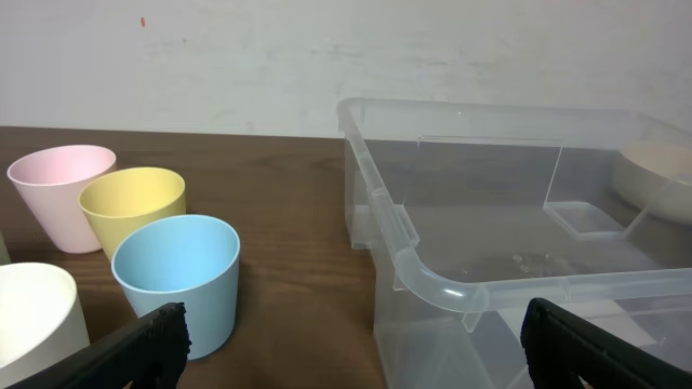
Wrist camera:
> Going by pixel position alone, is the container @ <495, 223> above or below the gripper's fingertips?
Above.
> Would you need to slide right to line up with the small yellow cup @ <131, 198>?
No.
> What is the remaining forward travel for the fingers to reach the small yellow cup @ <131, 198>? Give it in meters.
0.208 m.
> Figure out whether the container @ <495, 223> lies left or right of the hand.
Right.
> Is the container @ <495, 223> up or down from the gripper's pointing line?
Down.
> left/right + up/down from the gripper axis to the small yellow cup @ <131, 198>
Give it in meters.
0.195 m left / 0.068 m down.
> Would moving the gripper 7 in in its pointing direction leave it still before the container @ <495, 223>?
Yes.
